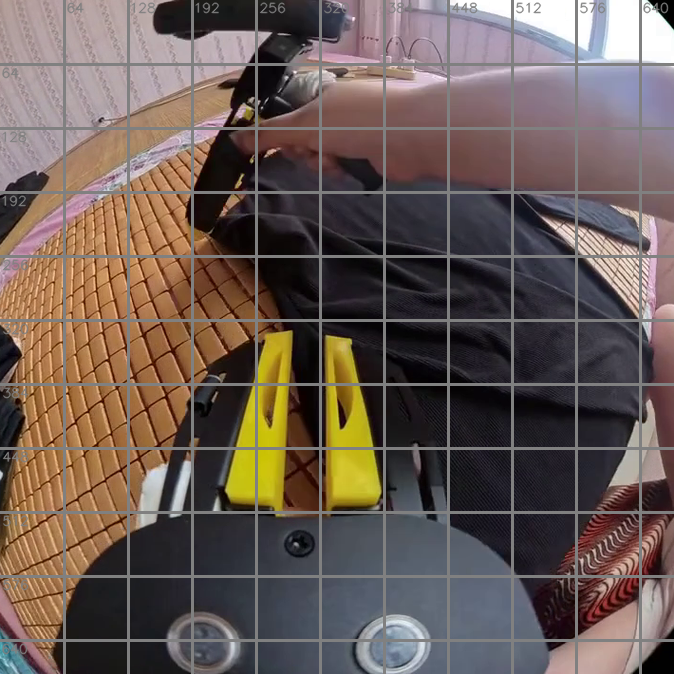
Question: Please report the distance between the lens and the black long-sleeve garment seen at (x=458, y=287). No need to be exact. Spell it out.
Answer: twenty-six centimetres

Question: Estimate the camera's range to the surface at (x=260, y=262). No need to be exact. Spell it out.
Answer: twenty-eight centimetres

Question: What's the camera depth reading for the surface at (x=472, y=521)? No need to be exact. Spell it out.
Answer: sixteen centimetres

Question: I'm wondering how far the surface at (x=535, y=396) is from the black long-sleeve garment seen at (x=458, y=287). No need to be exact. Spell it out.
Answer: thirteen centimetres

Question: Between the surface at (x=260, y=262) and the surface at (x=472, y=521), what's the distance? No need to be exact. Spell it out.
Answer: thirty-two centimetres

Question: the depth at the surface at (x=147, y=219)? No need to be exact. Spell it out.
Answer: thirty-four centimetres

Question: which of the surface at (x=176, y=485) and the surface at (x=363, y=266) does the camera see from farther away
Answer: the surface at (x=363, y=266)

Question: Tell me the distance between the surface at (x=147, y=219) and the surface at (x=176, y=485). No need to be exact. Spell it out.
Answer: forty-five centimetres

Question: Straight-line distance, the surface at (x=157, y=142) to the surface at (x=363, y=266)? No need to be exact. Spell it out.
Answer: seventy-five centimetres

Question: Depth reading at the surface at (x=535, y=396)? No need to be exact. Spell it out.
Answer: twenty-one centimetres

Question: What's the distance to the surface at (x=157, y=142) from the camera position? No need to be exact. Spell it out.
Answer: fifty-two centimetres

